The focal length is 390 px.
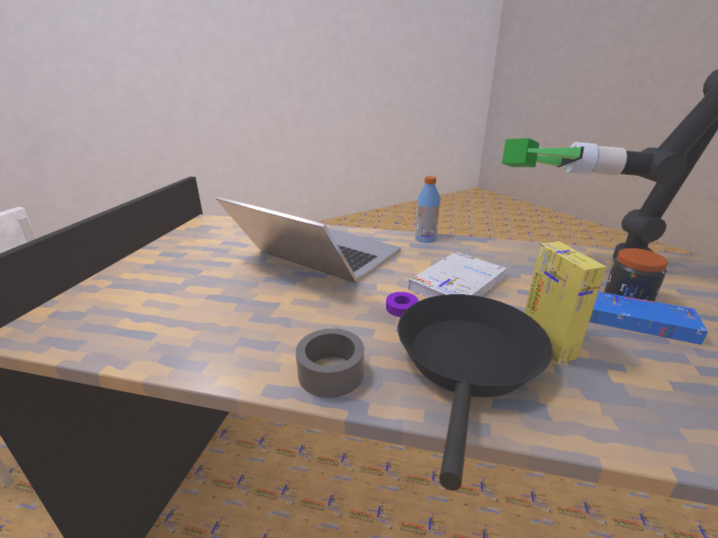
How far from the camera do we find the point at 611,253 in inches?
39.42

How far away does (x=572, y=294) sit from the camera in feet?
1.91

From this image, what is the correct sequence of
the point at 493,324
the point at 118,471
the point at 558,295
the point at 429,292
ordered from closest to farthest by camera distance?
the point at 558,295, the point at 493,324, the point at 429,292, the point at 118,471

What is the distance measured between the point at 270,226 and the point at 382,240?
1.149 ft

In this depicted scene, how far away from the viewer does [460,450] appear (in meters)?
0.41

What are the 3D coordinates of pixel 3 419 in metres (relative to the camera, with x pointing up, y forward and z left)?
(-0.287, 0.744, 0.678)

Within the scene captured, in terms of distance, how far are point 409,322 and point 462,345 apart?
0.10 m

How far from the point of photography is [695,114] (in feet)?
2.52

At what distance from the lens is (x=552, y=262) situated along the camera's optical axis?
613 millimetres

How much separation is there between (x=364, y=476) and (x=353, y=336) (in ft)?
3.11

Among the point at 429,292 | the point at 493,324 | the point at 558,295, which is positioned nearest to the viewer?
the point at 558,295

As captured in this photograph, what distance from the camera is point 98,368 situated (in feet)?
2.05

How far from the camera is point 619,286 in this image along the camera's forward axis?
30.17 inches

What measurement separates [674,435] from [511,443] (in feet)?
0.71

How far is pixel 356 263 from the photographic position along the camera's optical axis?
3.043 feet

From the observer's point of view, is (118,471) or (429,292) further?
(118,471)

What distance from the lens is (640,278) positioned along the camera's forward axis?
73.6cm

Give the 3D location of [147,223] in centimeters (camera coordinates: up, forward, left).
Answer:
(12.2, 105.4, 57.1)

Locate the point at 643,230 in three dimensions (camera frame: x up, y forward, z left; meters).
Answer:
(0.087, 0.887, -0.646)

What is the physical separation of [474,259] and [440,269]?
0.10 m

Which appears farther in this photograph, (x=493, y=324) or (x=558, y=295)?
(x=493, y=324)

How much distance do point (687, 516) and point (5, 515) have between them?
2147mm
